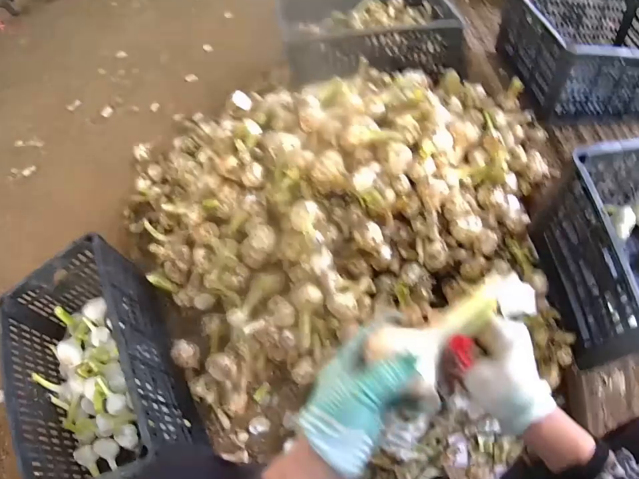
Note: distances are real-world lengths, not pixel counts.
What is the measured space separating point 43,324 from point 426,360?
31.22 inches

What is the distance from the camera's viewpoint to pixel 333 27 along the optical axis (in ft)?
3.177

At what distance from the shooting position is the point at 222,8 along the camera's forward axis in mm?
1379

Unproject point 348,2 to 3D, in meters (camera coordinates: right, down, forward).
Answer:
(0.085, -0.731, 1.111)

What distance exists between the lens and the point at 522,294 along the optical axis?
31.9 cm

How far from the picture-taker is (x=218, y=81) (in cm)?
119.2

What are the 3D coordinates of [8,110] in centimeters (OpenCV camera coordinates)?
(-138.4, -61.7, 138.5)

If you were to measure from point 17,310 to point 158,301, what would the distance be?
332 mm

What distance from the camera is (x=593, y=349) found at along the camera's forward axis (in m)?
0.537

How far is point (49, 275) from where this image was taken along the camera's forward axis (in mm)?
677

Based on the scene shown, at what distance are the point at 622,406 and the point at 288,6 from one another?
1.285 meters

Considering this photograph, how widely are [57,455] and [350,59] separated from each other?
1.057 metres

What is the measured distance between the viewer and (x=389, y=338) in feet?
1.045

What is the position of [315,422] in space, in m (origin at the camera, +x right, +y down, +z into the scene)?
(-0.003, 0.134, 0.281)

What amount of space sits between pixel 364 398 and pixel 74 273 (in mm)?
687

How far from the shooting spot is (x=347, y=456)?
0.278 meters

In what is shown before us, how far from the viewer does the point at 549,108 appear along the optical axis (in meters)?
0.788

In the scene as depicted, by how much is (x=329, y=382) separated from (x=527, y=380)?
0.536 ft
